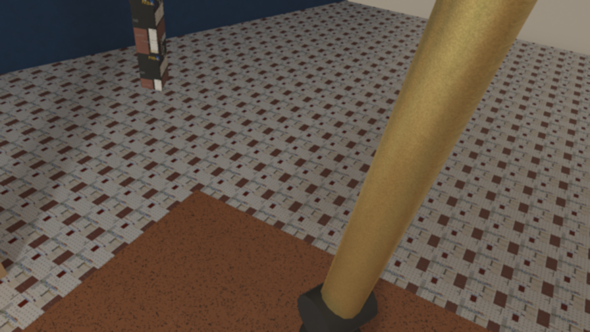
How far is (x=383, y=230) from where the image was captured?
1.069 feet

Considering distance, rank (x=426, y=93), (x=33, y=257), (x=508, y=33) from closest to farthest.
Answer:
(x=508, y=33)
(x=426, y=93)
(x=33, y=257)

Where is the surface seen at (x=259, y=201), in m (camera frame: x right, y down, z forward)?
(-0.171, 0.168, 2.044)

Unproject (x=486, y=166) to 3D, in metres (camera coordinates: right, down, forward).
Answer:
(1.053, 0.005, 2.355)

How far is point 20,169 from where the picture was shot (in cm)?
213.8

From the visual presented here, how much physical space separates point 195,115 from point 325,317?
2331 mm

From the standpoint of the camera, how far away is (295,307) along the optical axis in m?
0.572

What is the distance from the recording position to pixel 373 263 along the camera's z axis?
14.10 inches

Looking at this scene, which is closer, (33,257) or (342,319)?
(342,319)

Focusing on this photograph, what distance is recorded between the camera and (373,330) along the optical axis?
1.808 feet

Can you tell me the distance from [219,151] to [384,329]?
188.5cm

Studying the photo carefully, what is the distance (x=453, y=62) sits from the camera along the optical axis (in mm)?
223

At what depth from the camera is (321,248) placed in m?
1.833

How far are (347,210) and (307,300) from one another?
1599 mm

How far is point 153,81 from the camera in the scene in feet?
2.514

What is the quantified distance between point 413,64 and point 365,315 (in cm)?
29.6

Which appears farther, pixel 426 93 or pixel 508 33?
pixel 426 93

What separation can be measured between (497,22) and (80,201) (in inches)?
82.56

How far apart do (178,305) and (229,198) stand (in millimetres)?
1491

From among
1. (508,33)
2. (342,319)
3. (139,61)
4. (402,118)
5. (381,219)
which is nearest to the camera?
(508,33)

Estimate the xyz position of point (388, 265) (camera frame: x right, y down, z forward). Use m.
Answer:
(0.388, 0.412, 1.775)

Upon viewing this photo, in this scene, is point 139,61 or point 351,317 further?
point 139,61

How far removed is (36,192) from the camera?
2013 millimetres
